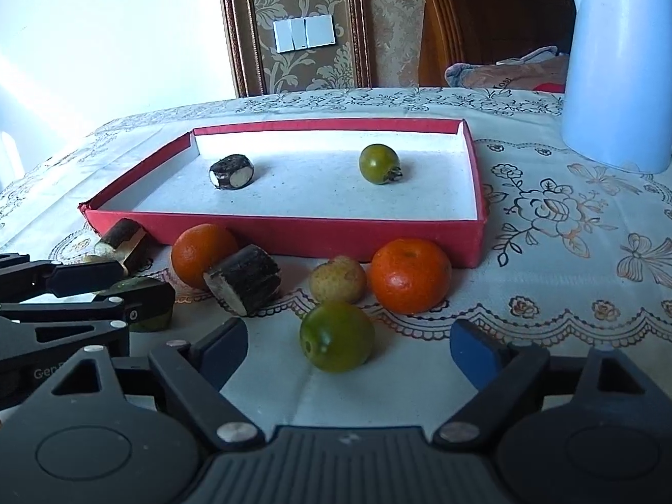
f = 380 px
Left/right direction to push the green tomato at (335, 332) to the pale blue kettle at (626, 102): right.
Left/right direction to push the pale blue kettle at (626, 102) to the tray at (307, 204): left.
With the green tomato at (335, 332) as reference, camera depth of the pale blue kettle at (626, 102): farther.
toward the tray at (307, 204), the camera-relative depth direction for the green tomato at (335, 332): farther
the on-screen vertical direction for getting the green tomato at (335, 332) to the pale blue kettle at (626, 102) is up
Toward the pale blue kettle at (626, 102), the tray at (307, 204) must move in the image in this vertical direction: up.
